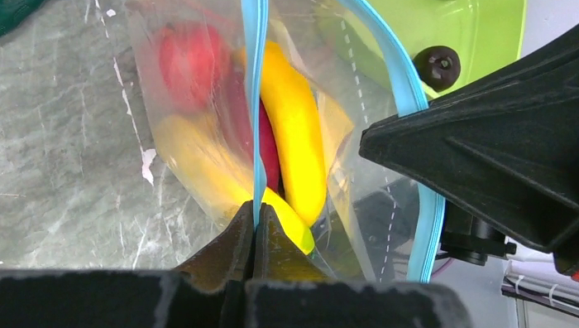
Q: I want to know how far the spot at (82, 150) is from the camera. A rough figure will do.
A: Approximately 288 mm.
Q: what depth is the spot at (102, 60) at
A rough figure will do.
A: Looks like 295 mm.
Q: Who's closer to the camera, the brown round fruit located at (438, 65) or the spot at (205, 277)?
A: Going with the spot at (205, 277).
